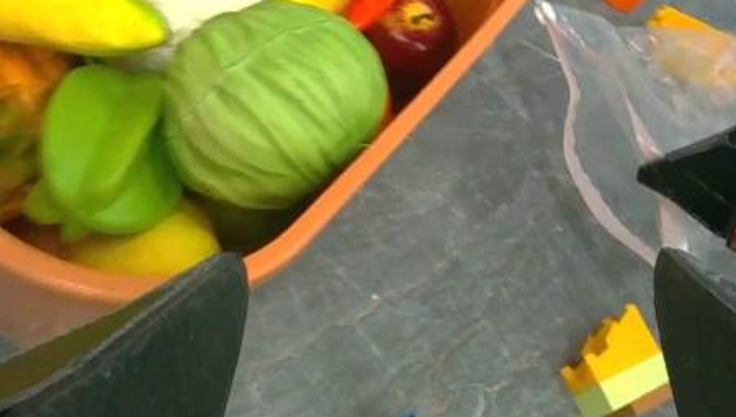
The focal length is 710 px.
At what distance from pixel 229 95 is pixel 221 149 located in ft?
0.067

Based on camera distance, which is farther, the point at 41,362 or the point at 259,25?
the point at 259,25

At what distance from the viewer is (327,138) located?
280 mm

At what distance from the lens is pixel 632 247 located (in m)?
0.540

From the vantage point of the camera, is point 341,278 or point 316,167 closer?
point 316,167

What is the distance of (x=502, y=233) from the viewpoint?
0.519m

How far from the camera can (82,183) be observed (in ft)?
0.877

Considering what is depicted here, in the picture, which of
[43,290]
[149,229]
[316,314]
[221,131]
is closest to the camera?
[43,290]

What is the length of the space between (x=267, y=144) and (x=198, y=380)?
154 mm

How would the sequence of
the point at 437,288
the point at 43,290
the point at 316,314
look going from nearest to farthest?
1. the point at 43,290
2. the point at 316,314
3. the point at 437,288

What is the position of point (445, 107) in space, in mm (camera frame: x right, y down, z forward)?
(63, -81, 559)

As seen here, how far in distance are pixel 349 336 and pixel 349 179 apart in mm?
177

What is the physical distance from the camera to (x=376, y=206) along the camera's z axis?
0.490 meters

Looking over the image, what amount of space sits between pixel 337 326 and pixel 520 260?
0.152m

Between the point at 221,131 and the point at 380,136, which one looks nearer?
the point at 221,131

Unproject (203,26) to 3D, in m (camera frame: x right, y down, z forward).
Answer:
(-0.064, -0.072, 0.285)

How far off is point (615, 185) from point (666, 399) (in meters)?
0.189

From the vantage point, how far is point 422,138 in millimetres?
535

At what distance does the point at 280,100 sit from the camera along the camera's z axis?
0.267 meters

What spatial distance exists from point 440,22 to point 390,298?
0.592 feet

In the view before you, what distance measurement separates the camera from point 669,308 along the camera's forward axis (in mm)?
130

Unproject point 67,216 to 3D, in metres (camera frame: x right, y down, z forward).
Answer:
(-0.108, 0.003, 0.271)

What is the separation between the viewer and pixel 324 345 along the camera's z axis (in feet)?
1.412
